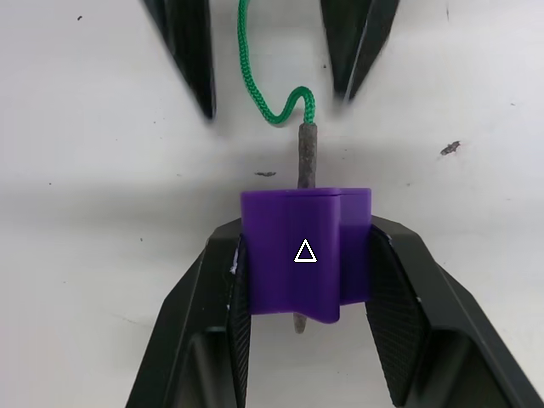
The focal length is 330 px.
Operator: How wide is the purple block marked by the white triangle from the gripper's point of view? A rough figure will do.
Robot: 28 mm
